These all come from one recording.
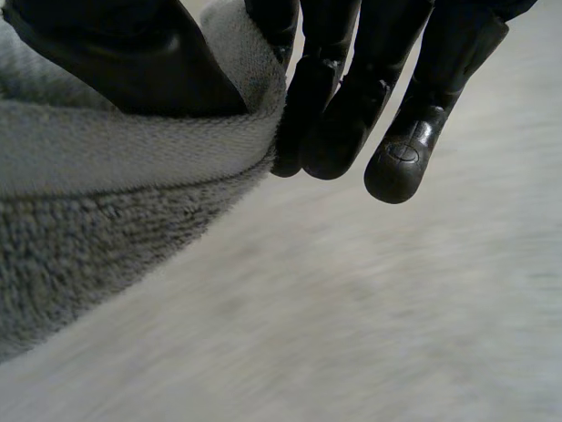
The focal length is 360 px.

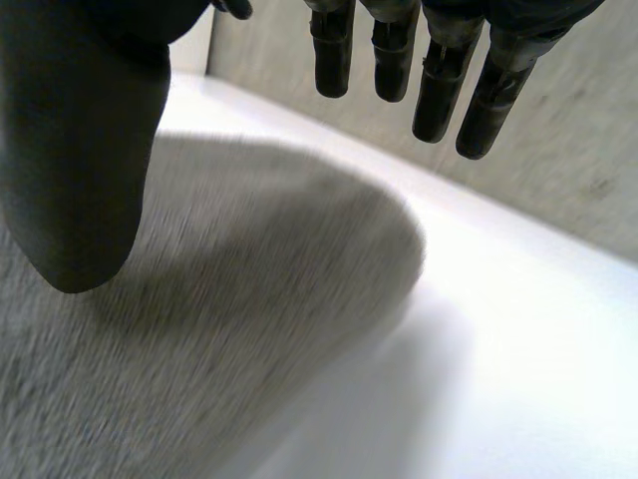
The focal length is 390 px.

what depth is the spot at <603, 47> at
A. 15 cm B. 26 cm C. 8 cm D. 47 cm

D

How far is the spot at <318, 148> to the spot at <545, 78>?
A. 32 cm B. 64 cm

A

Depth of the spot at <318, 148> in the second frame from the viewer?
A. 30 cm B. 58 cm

B

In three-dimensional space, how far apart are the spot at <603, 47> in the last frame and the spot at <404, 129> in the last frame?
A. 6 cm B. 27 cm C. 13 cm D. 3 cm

B

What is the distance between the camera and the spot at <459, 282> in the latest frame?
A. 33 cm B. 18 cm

A

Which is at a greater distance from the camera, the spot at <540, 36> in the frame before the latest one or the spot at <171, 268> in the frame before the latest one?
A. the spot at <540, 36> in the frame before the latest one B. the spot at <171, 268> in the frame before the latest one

A

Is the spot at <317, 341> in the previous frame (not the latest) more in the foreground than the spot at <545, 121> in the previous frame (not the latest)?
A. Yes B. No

A

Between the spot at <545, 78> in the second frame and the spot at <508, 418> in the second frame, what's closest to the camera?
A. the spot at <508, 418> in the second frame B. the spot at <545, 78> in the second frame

A

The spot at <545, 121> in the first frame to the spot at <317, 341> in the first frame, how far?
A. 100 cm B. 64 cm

B

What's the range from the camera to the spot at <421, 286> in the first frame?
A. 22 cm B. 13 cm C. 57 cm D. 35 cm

C

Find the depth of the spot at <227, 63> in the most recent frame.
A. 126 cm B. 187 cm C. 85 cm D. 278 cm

C

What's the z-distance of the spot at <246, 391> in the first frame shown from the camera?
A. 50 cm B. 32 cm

A

